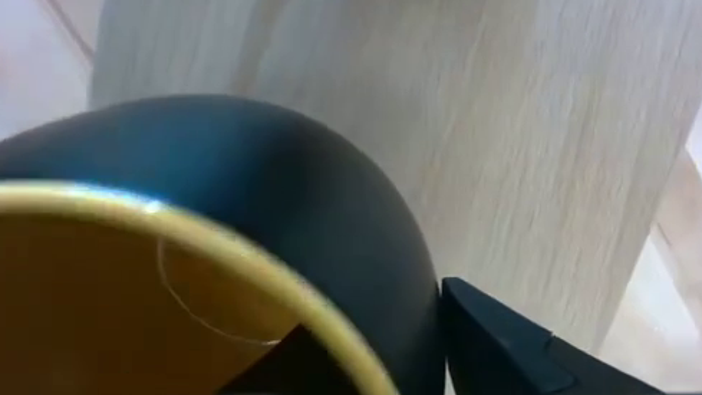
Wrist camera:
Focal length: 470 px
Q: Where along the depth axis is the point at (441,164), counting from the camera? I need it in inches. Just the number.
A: 6.1
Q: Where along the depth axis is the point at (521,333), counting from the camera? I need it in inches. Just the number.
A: 2.9
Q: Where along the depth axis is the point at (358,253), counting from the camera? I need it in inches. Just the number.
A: 2.9
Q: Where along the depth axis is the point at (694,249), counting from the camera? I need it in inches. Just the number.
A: 11.5
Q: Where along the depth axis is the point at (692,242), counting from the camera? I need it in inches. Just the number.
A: 11.5
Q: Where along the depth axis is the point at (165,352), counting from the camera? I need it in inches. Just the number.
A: 5.3
